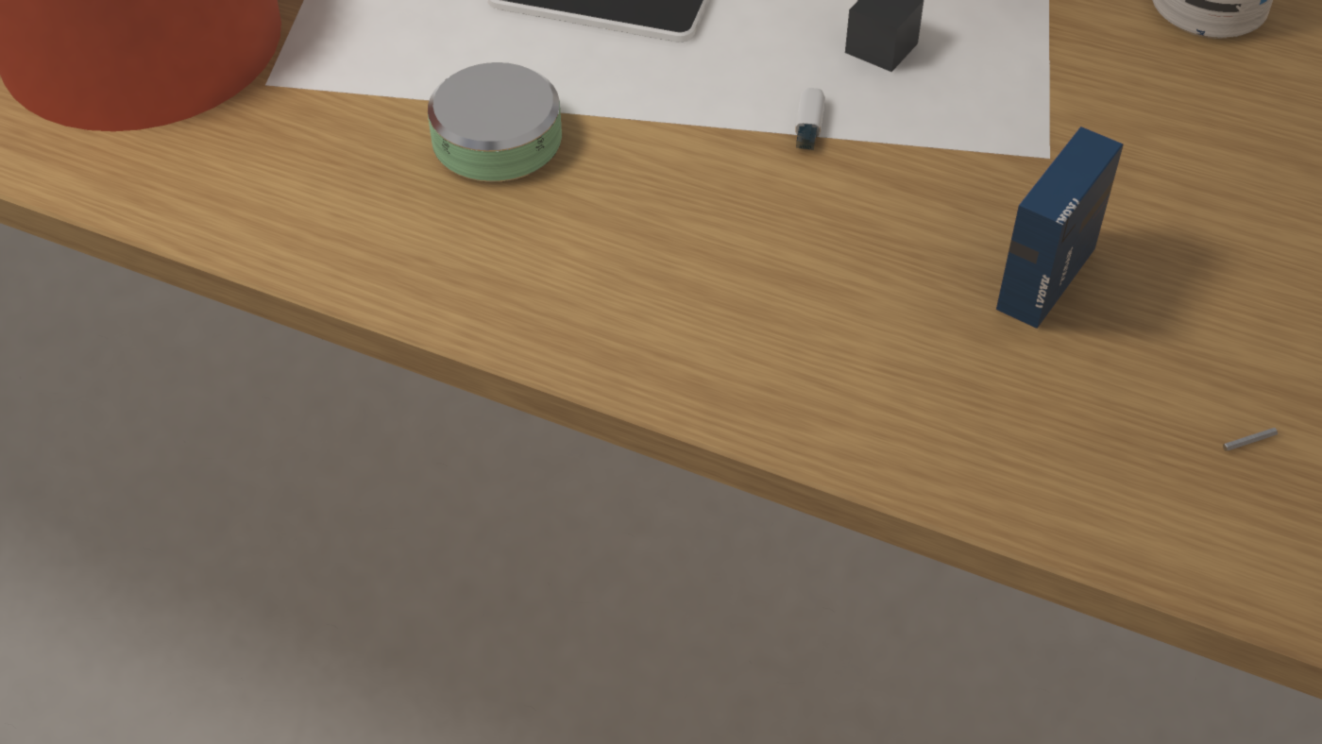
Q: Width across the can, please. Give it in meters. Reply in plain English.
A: Close to 0.083 m.
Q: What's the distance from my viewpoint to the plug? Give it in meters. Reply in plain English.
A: Depth: 1.103 m.
